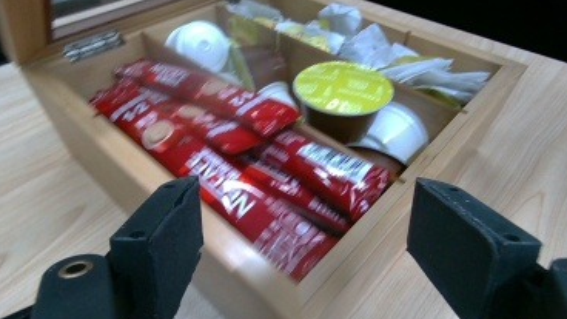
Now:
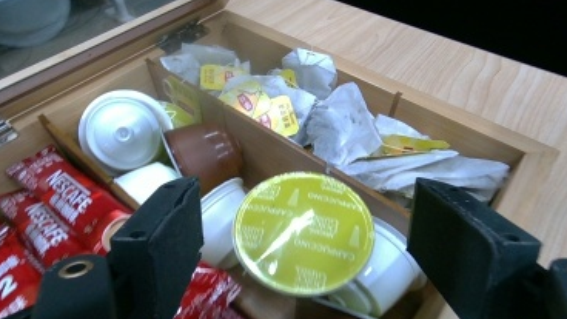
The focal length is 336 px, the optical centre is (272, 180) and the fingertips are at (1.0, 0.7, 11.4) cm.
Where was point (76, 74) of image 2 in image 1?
[168, 6]
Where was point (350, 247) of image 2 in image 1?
[376, 95]
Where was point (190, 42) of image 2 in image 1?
out of view
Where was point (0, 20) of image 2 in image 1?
out of view
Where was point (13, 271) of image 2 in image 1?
[144, 101]
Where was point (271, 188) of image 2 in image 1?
[319, 67]
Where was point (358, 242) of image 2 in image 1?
[381, 94]
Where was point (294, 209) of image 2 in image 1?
[337, 76]
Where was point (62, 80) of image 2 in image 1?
[159, 9]
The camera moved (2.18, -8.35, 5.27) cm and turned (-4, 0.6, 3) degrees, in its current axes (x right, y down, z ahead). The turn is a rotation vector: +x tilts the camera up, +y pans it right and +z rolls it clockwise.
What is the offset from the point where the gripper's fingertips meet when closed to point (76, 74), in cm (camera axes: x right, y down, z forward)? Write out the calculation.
In image 1: (168, 6)
Lens distortion: small
Without the rotation = (168, 6) rotated by (4, -0.6, -3) degrees = (150, -19)
Shift in y = -19 - 74 = -93 px
Pixels from centre = -19 - 180 = -199 px
Depth = (focal length * move down - pixels from centre * move ahead) / shift = (336 * (-8.35) - (-199) * 5.27) / (-93) = (-2805.6 - (-1048.73)) / (-93) = -1756.87 / (-93) = 18.9 cm
Right of the camera ≈ -11.2 cm
Down from the camera ≈ -6.0 cm
Offset = (right, down, depth) - fingertips = (-11.2, -6.0, 18.9) - (1.0, 0.7, 11.4) = (-12.2, -6.7, 7.5) cm
Would closing now pinch that exact spot? no
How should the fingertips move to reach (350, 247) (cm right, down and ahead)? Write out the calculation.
In image 1: (376, 95)
Lens distortion: small
Without the rotation = (376, 95) rotated by (4, -0.6, -3) degrees = (369, 64)
Shift in y = 64 - 247 = -183 px
Pixels from centre = 64 - 180 = -116 px
Depth = (focal length * move down - pixels from centre * move ahead) / shift = (336 * (-8.35) - (-116) * 5.27) / (-183) = (-2805.6 - (-611.32)) / (-183) = -2194.28 / (-183) = 12.0 cm
Right of the camera = (x - centre x) * depth / focal length = (350 - 272) * 12.0 / 336 = 2.8 cm
Down from the camera = (y - centre y) * depth / focal length = (247 - 180) * 12.0 / 336 = 2.4 cm
Offset = (right, down, depth) - fingertips = (2.8, 2.4, 12.0) - (1.0, 0.7, 11.4) = (1.8, 1.7, 0.6) cm
Would closing now pinch that exact spot? maybe
